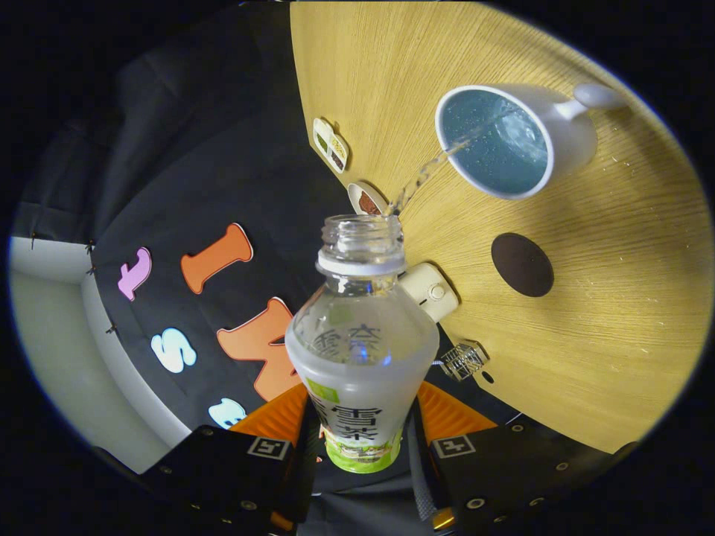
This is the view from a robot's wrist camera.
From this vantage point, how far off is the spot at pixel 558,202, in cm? approx. 17.1 centimeters
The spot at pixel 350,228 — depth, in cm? approx. 7.9 centimeters
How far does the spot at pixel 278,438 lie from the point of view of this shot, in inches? approx. 2.9 inches
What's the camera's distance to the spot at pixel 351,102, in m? approx. 0.346 meters
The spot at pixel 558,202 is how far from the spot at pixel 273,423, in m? approx. 0.298 meters
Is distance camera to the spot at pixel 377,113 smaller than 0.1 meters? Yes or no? no
